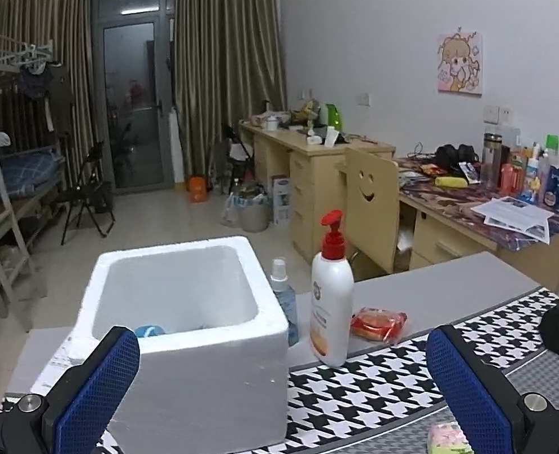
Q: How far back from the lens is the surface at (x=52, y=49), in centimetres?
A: 274 cm
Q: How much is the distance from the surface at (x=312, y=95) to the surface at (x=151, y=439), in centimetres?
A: 319 cm
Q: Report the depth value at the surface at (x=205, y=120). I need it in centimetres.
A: 357 cm
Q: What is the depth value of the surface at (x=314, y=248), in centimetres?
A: 210 cm
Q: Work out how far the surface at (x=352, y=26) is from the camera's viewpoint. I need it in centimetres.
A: 219 cm
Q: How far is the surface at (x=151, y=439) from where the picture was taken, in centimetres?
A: 26 cm
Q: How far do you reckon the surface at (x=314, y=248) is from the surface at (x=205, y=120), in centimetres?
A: 220 cm
